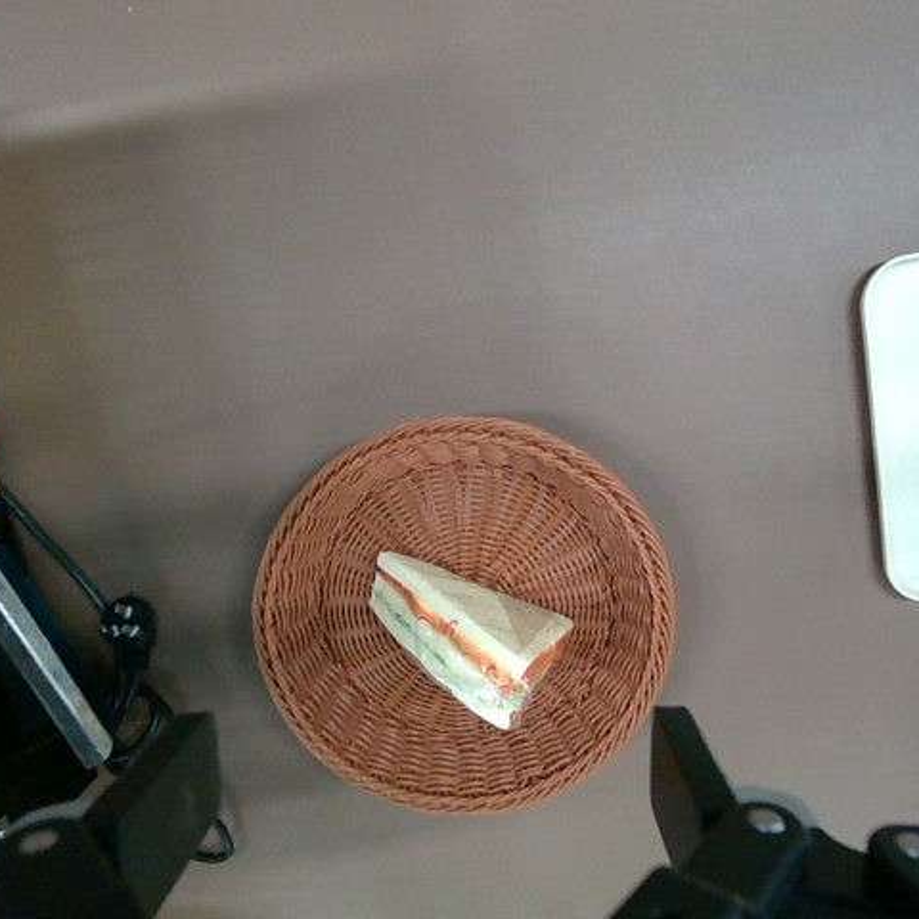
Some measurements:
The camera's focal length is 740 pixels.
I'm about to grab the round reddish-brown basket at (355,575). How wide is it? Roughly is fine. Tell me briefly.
Probably around 29 cm.
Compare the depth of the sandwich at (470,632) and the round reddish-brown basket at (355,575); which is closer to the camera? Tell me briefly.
Pretty sure it's the sandwich.
